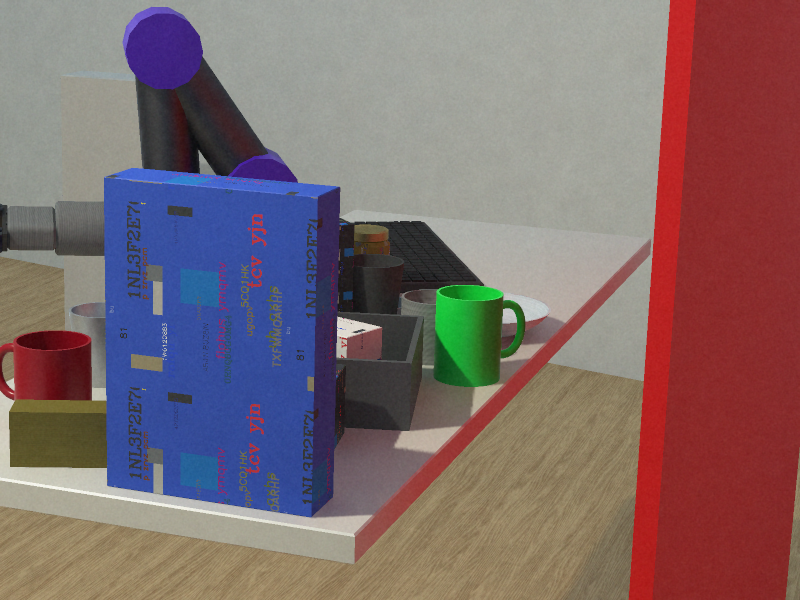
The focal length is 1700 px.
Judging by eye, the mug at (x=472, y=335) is 195 cm from the camera.
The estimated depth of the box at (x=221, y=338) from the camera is 154 cm.
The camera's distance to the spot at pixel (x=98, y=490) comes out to 160 cm.
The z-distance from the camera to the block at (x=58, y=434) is 165 cm.
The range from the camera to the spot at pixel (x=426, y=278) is 241 cm.
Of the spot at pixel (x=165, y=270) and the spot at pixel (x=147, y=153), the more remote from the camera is the spot at pixel (x=147, y=153).
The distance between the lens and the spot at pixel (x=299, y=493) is 155 cm.
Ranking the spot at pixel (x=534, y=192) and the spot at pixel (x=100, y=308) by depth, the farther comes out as the spot at pixel (x=534, y=192).
